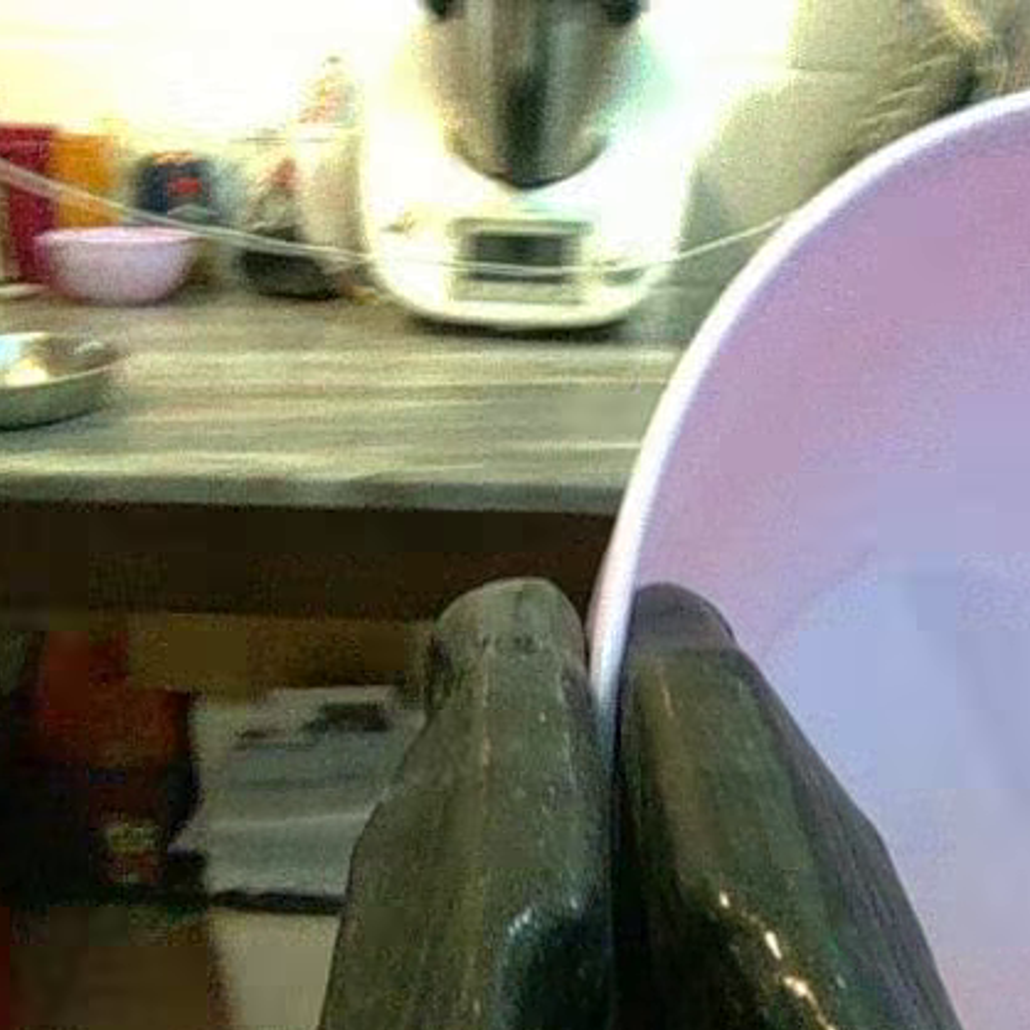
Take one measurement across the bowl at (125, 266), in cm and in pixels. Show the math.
Physical size: about 12.8 cm
Edges: (50, 266), (188, 266)
Size in the image = 188 - 50 = 138 px
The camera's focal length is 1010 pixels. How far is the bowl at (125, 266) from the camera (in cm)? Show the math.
Distance = focal length * physical size / size in the image = 1010 * 12.8 / 138 = 93.7 cm
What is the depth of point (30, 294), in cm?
102.6
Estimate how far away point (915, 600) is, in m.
0.128
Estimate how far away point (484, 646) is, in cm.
7.8
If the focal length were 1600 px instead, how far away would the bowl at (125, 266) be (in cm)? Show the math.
Distance = focal length * physical size / size in the image = 1600 * 12.8 / 138 = 148.4 cm
